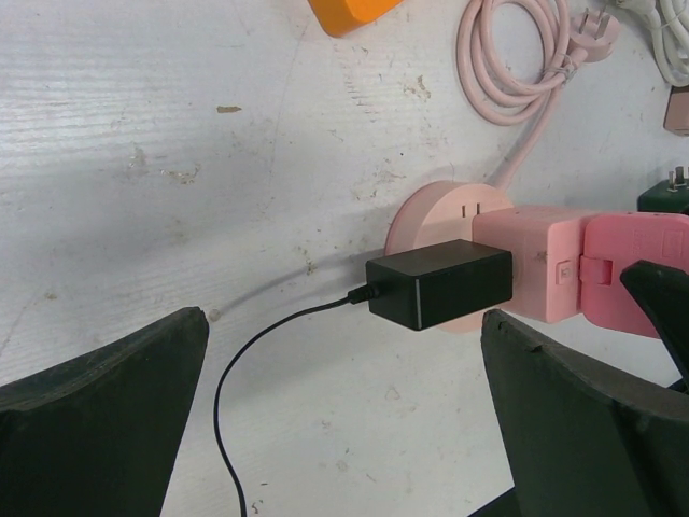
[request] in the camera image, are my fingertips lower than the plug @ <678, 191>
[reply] Yes
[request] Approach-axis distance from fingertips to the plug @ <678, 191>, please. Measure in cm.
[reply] 24.5 centimetres
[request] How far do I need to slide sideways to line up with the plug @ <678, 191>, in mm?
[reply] Right: 299 millimetres
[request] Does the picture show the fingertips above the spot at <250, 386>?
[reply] Yes
